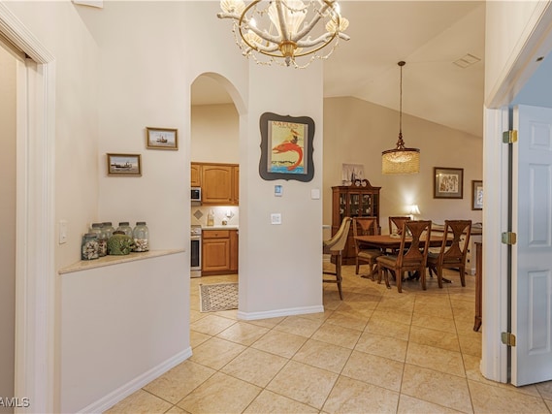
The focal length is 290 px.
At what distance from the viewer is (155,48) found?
2184 mm

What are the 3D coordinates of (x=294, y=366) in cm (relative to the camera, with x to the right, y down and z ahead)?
(14, 121, 217)

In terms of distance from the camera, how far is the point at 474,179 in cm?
745

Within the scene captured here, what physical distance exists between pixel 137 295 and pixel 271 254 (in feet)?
4.83

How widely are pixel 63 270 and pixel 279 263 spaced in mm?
2010

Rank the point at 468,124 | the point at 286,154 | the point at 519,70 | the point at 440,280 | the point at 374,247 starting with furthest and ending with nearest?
the point at 468,124, the point at 374,247, the point at 440,280, the point at 286,154, the point at 519,70

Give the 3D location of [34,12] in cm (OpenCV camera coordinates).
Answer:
(-113, -91, 132)

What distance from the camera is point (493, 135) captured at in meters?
1.99

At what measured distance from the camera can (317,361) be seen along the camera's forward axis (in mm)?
2240

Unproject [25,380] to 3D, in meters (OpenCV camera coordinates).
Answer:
(-1.23, 0.85, 1.38)

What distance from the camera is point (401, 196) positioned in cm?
691

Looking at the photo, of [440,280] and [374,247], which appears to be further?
[374,247]

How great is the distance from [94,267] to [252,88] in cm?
223

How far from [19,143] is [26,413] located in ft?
4.33

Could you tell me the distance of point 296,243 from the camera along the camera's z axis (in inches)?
125

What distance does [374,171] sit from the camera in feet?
22.1

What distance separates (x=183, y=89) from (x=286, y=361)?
7.57ft

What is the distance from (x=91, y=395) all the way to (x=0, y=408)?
0.39m

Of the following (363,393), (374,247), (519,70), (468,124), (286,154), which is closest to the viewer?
(519,70)

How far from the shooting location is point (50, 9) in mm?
1449

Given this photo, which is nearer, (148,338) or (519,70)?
(519,70)

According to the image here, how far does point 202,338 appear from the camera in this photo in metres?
2.61

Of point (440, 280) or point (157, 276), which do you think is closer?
point (157, 276)
